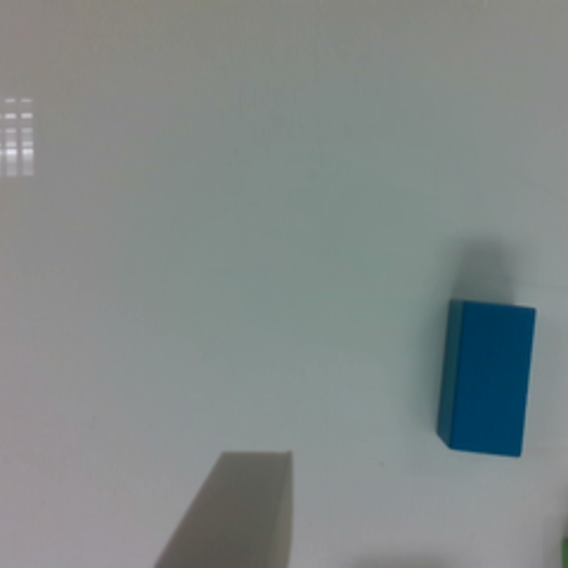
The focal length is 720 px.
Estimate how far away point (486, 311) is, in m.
0.291
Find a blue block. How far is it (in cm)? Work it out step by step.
Pixel: (488, 344)
Edge pixels: (478, 450), (493, 304)
Apparent size = √((493 − 478)² + (450 − 304)²) = 147 px
Actual size ≈ 5.9 cm
Distance = focal length × actual size / apparent size = 720 × 5.9 / 147 = 28.9 cm
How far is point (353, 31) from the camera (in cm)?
31.4
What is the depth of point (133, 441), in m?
0.319
